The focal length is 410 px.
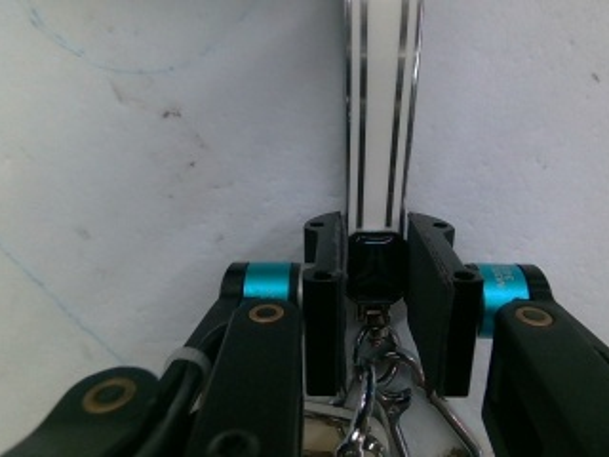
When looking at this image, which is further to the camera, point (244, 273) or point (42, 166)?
point (42, 166)

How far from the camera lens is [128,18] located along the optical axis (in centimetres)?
11.2

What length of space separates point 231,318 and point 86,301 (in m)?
0.07

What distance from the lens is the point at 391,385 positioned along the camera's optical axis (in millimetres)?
96

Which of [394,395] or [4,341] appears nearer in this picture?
[394,395]

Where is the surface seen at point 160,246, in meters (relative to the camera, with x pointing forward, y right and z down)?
(0.116, -0.039, 0.005)

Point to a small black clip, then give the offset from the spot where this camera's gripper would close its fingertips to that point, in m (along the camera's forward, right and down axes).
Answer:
(373, 265), offset (-0.026, -0.003, 0.000)

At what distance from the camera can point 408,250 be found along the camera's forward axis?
8.8cm

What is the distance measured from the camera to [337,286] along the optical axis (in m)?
0.07

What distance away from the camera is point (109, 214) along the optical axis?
117mm

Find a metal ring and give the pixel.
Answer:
(370, 379)

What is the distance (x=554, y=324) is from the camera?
2.44 inches

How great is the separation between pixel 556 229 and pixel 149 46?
11.9 cm

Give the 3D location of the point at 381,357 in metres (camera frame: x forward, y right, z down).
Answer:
(0.093, 0.018, 0.029)

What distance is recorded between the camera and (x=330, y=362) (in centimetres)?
7.8

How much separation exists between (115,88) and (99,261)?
1.85 inches

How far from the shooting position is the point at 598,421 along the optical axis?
0.04m
